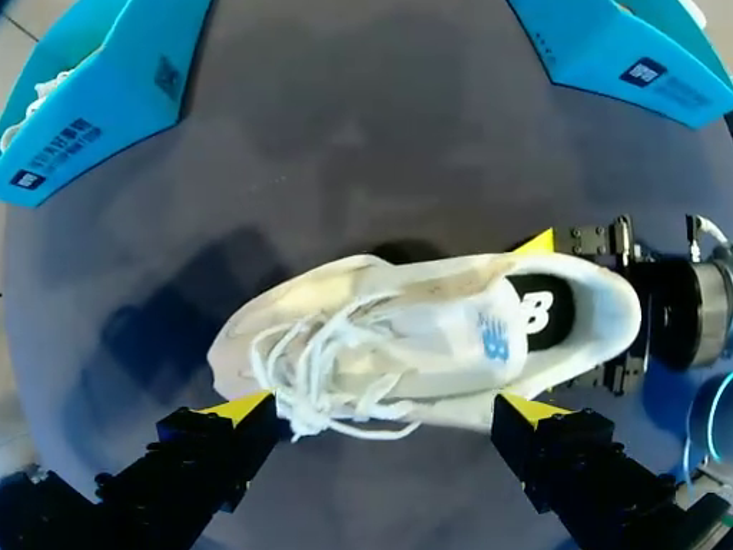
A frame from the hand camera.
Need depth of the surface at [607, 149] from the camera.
23.8 centimeters
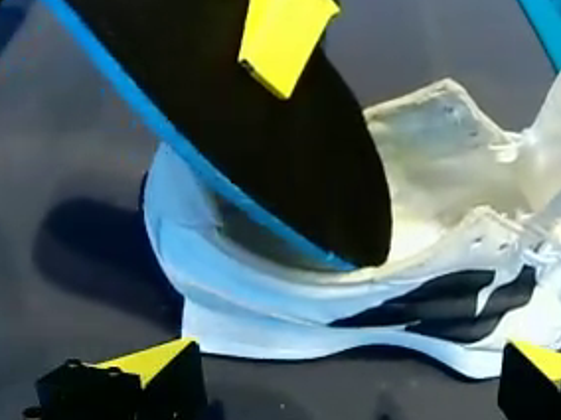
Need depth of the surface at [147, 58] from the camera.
8.4 centimeters
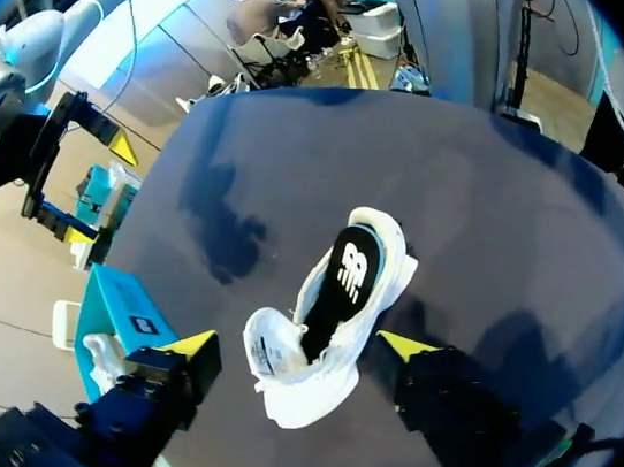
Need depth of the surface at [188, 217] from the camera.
52.5 centimeters
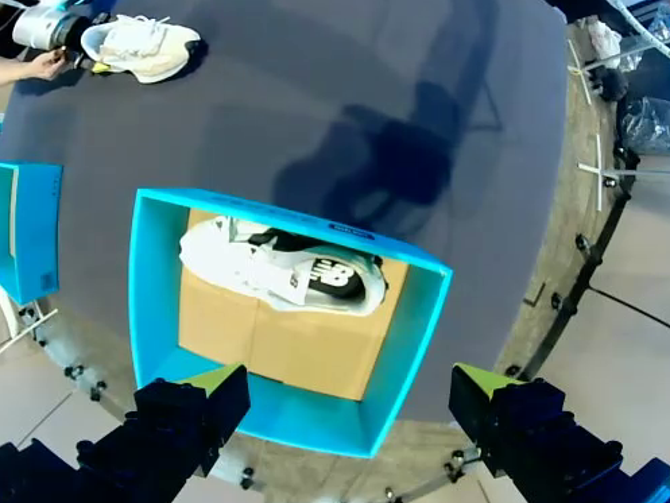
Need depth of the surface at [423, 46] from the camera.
36.2 centimeters
